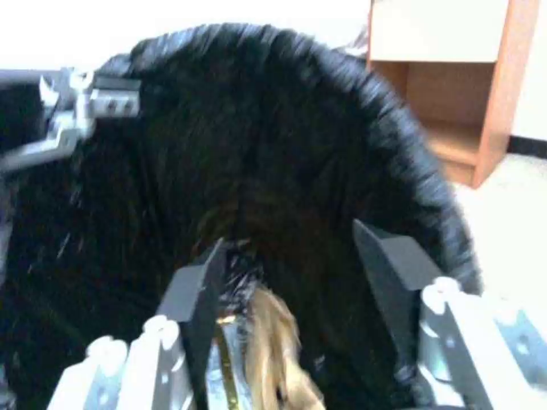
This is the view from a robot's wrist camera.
[request] Depth of the spot at (x=218, y=61) from the viewer?
A. 30.4 cm B. 8.7 cm C. 20.0 cm D. 13.2 cm
[reply] C.
[request] Report the depth difference of the spot at (x=223, y=126) with respect to the spot at (x=108, y=90).
A. 19.2 cm B. 9.3 cm C. 4.5 cm D. 2.2 cm
[reply] C.
[request] Compare the depth of the spot at (x=497, y=114) and the spot at (x=82, y=97). Which is farther?
A. the spot at (x=82, y=97) B. the spot at (x=497, y=114)
[reply] B.
[request] Give me the depth of the spot at (x=465, y=150).
A. 18.0 cm B. 86.6 cm C. 30.4 cm D. 51.3 cm
[reply] B.
[request] How far does the camera sit from the spot at (x=536, y=135)?
A. 22.4 cm B. 93.0 cm C. 45.6 cm D. 11.0 cm
[reply] B.
[request] Distance, the spot at (x=223, y=126) to the spot at (x=82, y=97)?
A. 4.8 cm B. 9.8 cm
[reply] B.
[request] Please estimate how far the spot at (x=497, y=114) lies from the spot at (x=536, y=135).
A. 13.2 cm B. 22.6 cm
[reply] B.
